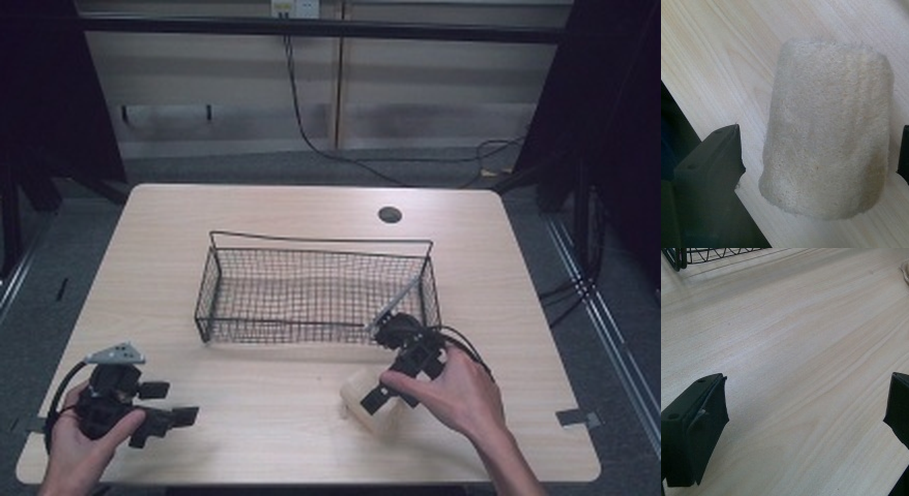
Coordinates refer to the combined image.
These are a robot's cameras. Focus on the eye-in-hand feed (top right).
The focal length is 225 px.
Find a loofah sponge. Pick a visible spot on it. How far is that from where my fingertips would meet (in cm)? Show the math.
Where the fingertips would meet: pixel (817, 137), depth ~ 11.2 cm
Loofah sponge: pixel (828, 128), depth ~ 9.6 cm
Ahead = object depth - fingertip depth = 9.6 - 11.2 = -1.6 cm
Right of the fingertips ~ 0.3 cm
Down from the fingertips ~ -0.4 cm
Total distance = sqrt(ahead**2 + right**2 + down**2) = sqrt((-1.6)**2 + 0.3**2 + (-0.4)**2) = 1.7 cm
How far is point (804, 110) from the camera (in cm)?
9.9
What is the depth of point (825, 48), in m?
0.097
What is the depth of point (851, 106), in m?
0.096
